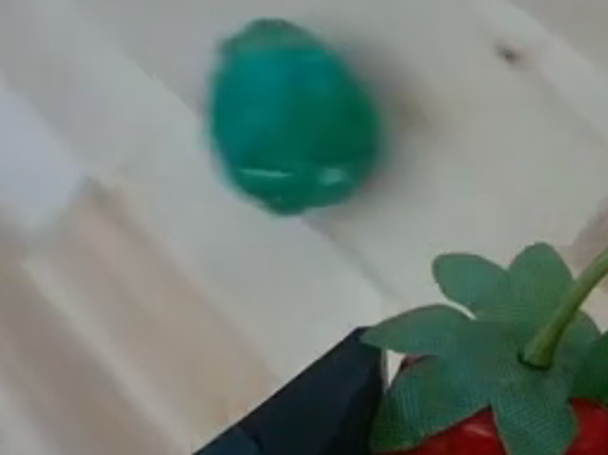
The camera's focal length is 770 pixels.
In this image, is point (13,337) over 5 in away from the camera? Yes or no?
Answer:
Yes
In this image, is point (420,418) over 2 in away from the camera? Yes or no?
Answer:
Yes
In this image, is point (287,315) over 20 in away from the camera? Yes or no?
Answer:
No
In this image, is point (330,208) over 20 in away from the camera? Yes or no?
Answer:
No
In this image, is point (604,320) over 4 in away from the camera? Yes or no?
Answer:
Yes
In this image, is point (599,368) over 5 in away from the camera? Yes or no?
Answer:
No
